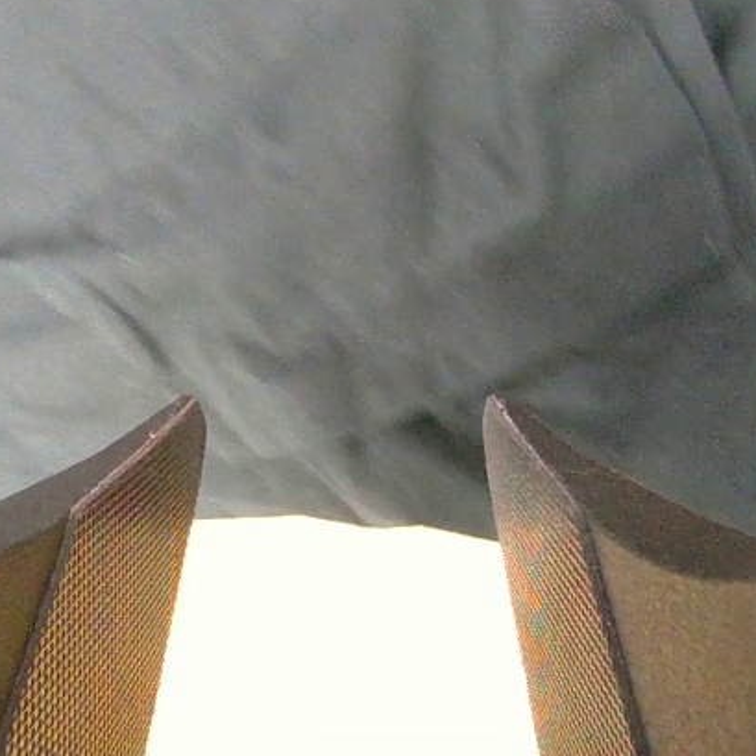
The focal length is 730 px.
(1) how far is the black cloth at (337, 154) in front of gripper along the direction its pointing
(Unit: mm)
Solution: Approximately 82 mm
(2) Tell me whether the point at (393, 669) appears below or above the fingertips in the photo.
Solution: Below
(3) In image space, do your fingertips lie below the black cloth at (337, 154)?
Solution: Yes
